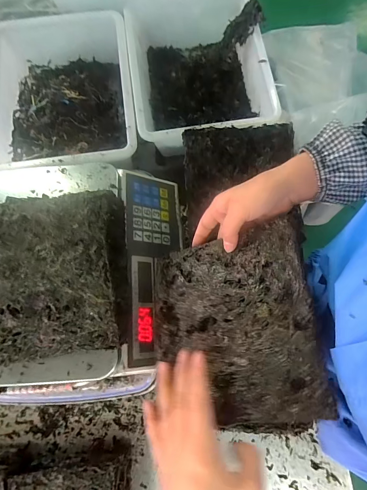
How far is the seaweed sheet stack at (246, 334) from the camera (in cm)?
32.1
